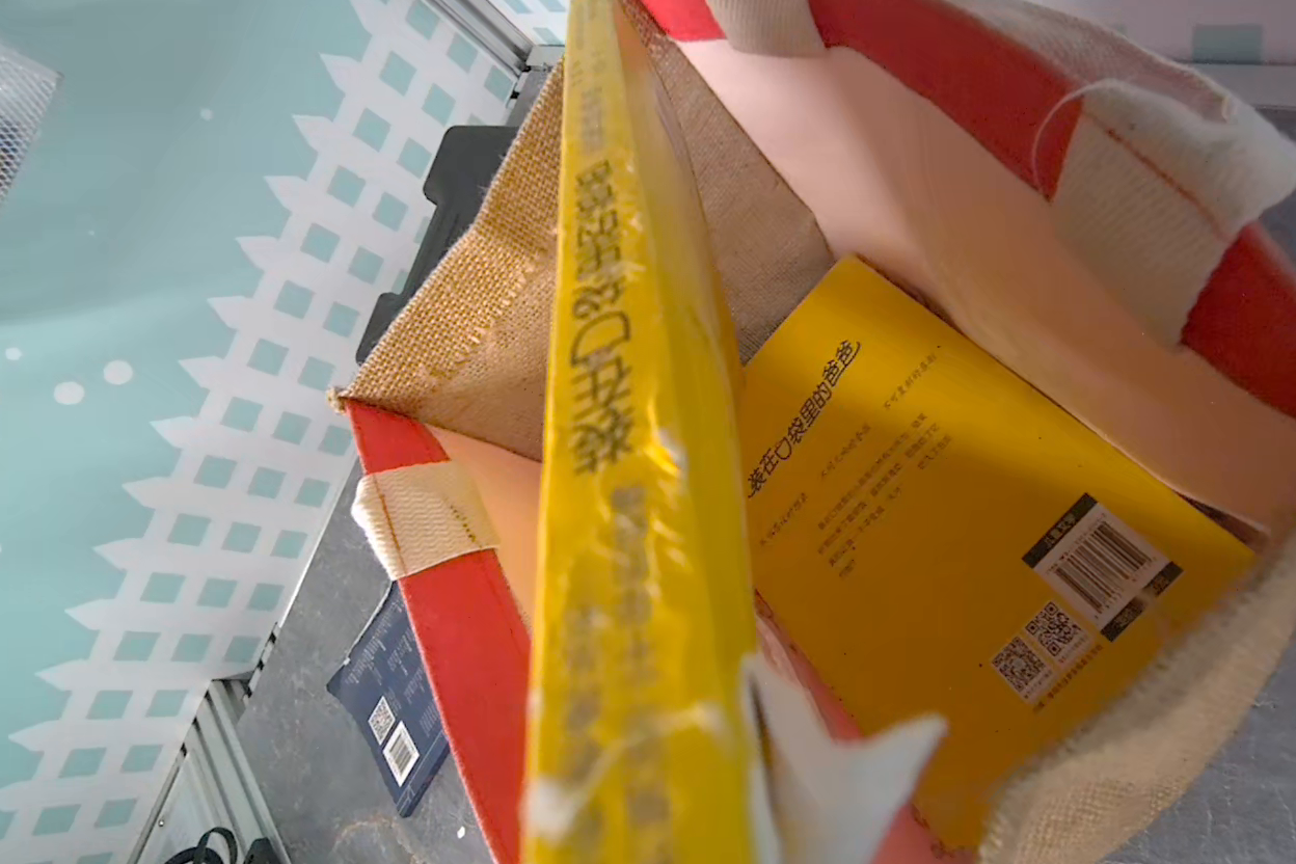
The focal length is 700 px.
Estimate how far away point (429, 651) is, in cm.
21.3
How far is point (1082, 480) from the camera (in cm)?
26.0
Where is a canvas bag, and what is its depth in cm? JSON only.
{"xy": [959, 137], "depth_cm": 18.2}
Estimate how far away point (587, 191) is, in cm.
11.6
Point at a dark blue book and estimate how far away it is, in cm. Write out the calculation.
Position in the image: (377, 682)
Edges: (362, 633), (417, 805)
Span in pixels = √((417 - 362)² + (805 - 633)²) = 181 px
Actual span ≈ 15.1 cm
Distance from the camera = focal length × actual span / span in pixels = 700 × 15.1 / 181 = 58.4 cm
